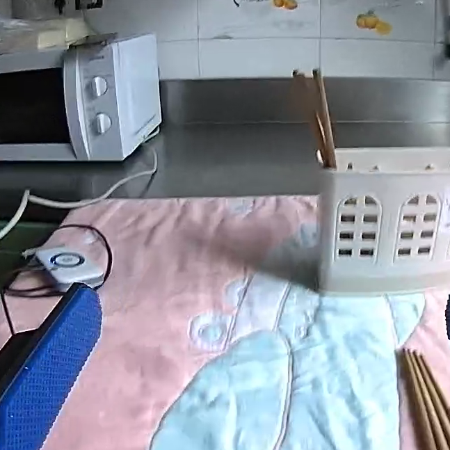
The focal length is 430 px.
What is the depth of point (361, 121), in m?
1.188
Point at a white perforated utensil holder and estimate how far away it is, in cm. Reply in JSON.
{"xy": [402, 225], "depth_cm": 41.2}
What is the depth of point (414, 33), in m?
1.122
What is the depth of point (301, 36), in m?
1.127
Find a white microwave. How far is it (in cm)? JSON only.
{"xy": [85, 102], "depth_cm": 80.0}
